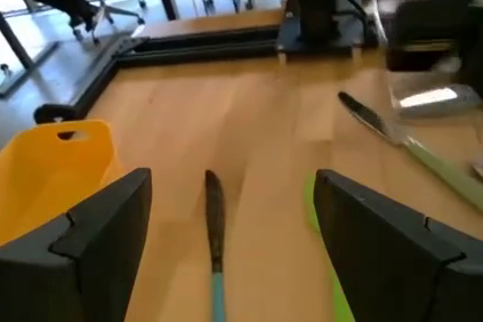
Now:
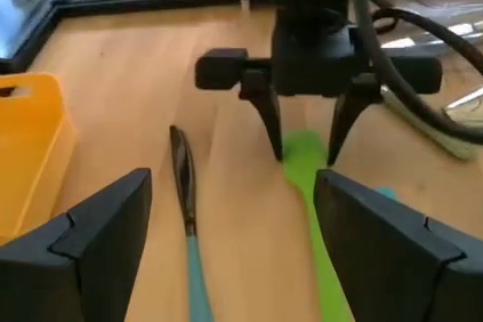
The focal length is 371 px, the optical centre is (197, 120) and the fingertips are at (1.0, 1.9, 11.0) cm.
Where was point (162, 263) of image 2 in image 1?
[190, 298]
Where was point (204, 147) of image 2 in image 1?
[235, 191]
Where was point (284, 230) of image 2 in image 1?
[304, 271]
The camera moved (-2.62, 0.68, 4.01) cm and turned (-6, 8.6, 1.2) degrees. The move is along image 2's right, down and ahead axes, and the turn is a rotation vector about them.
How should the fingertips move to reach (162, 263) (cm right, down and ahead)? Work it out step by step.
Same point in image 1: (190, 298)
Lens distortion: small
Without the rotation = (190, 298) rotated by (6, -8.6, -1.2) degrees = (138, 255)
Disparity in x = 138 - 162 = -24 px
Pixels from centre = 138 - 197 = -59 px
Depth = (focal length * move right - pixels from centre * move ahead) / disparity = (371 * (-2.62) - (-59) * 4.01) / (-24) = (-972.02 - (-236.59)) / (-24) = -735.43 / (-24) = 30.6 cm
Right of the camera = (x - centre x) * depth / focal length = (162 - 197) * 30.6 / 371 = -2.9 cm
Down from the camera = (y - centre y) * depth / focal length = (263 - 120) * 30.6 / 371 = 11.8 cm
From the fingertips = (right, down, depth) - fingertips = (-2.9, 11.8, 30.6) - (1.0, 1.9, 11.0) = (-3.9, 9.9, 19.6) cm
If I closed now, would that point be between the fingertips? no
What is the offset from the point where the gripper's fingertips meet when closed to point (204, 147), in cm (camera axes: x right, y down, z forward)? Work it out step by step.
Same point in image 1: (235, 191)
Lens distortion: small
Without the rotation = (235, 191) rotated by (6, -8.6, -1.2) degrees = (180, 151)
Disparity in x = 180 - 204 = -24 px
Pixels from centre = 180 - 197 = -17 px
Depth = (focal length * move right - pixels from centre * move ahead) / disparity = (371 * (-2.62) - (-17) * 4.01) / (-24) = (-972.02 - (-68.17)) / (-24) = -903.85 / (-24) = 37.7 cm
Right of the camera = (x - centre x) * depth / focal length = (204 - 197) * 37.7 / 371 = 0.7 cm
Down from the camera = (y - centre y) * depth / focal length = (147 - 120) * 37.7 / 371 = 2.7 cm
From the fingertips = (right, down, depth) - fingertips = (0.7, 2.7, 37.7) - (1.0, 1.9, 11.0) = (-0.3, 0.8, 26.7) cm
If I closed now, would that point be between the fingertips? no
